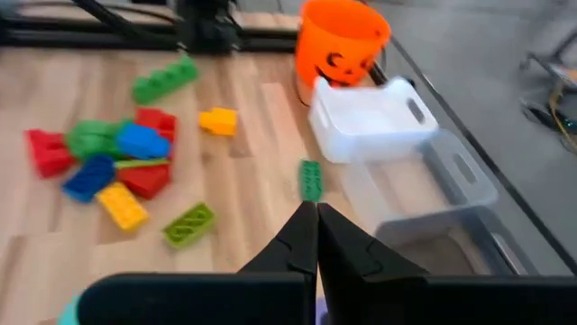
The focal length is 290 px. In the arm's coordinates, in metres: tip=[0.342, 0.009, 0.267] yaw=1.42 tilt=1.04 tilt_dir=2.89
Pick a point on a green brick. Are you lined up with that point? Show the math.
Green brick: at (193, 224)
Where the gripper would land if it went straight down: below the picture
Error right in the picture ≈ -0.086 m
Error up in the picture ≈ 0.118 m
Picture right, in the arm's axes = (cos(yaw), sin(yaw)) = (cos(1.42), sin(1.42)) = (0.150, 0.989)
Picture up, in the arm's axes = (-sin(yaw), cos(yaw)) = (-0.989, 0.150)
Move = error right · picture right + error up · picture up = -0.086 · (0.150, 0.989) + 0.118 · (-0.989, 0.150) = (-0.130, -0.067) m
Target = tip + move = (0.342, 0.009) + (-0.130, -0.067) = (0.212, -0.058) m
Length of the move = √((-0.130)² + (-0.067)²) = 0.146 m
Lined up (within 0.02 m)? 0.146 ≥ 0.02, so no
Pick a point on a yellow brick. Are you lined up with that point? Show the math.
Yellow brick: at (124, 208)
Where the gripper would land if it went straight down: below the picture
Error right in the picture ≈ -0.171 m
Error up in the picture ≈ 0.129 m
Picture right, in the arm's axes = (cos(yaw), sin(yaw)) = (cos(1.42), sin(1.42)) = (0.150, 0.989)
Picture up, in the arm's axes = (-sin(yaw), cos(yaw)) = (-0.989, 0.150)
Move = error right · picture right + error up · picture up = -0.171 · (0.150, 0.989) + 0.129 · (-0.989, 0.150) = (-0.153, -0.150) m
Target = tip + move = (0.342, 0.009) + (-0.153, -0.150) = (0.189, -0.141) m
Length of the move = √((-0.153)² + (-0.150)²) = 0.214 m
Lined up (within 0.02 m)? 0.214 ≥ 0.02, so no
